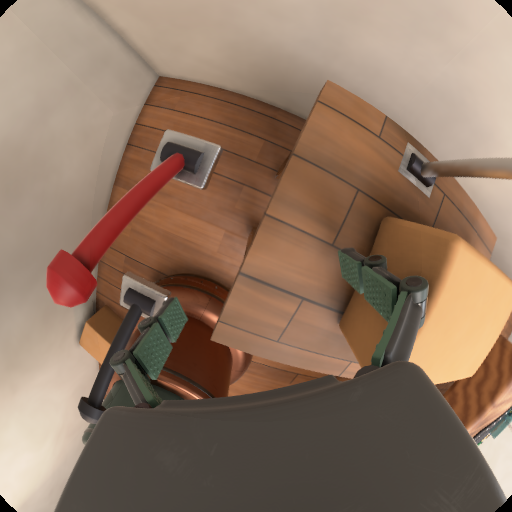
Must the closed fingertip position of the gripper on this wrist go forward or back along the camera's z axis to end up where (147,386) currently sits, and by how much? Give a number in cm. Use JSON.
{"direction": "back", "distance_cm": 9.4}

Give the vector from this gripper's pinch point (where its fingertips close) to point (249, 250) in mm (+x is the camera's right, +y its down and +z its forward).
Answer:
(-8, -31, 24)

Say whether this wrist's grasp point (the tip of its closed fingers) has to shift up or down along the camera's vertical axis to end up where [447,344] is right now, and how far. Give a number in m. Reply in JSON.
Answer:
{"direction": "down", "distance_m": 0.045}

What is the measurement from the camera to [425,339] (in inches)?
4.16

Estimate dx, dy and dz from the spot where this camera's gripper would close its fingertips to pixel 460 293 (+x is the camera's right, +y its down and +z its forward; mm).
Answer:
(140, 0, -72)

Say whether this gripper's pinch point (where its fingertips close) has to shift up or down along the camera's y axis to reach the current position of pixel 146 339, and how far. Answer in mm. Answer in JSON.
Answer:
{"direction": "down", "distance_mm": 27}

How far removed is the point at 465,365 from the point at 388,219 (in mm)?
186

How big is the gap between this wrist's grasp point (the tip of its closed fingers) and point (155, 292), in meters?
0.117

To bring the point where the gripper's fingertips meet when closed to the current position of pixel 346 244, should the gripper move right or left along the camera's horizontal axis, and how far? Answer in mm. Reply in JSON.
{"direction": "right", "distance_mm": 85}

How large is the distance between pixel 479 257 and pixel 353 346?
13.3 cm

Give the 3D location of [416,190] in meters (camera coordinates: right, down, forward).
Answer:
(0.171, -0.070, 0.172)

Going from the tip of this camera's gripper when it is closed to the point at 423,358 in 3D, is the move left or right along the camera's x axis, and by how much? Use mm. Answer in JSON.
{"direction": "right", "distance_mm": 125}

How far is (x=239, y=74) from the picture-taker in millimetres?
470

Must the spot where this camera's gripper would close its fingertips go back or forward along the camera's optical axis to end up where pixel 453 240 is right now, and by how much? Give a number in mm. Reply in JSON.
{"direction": "back", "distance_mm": 78}

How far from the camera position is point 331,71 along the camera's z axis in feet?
1.035

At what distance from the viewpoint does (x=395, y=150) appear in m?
0.161

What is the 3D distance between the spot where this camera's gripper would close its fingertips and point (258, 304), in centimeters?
4.6

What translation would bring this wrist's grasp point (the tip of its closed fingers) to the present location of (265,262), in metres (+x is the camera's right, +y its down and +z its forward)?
(0.007, -0.020, 0.027)

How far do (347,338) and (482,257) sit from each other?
0.144 m

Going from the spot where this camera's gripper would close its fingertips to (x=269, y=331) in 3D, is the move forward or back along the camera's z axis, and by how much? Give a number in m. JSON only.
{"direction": "forward", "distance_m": 0.050}
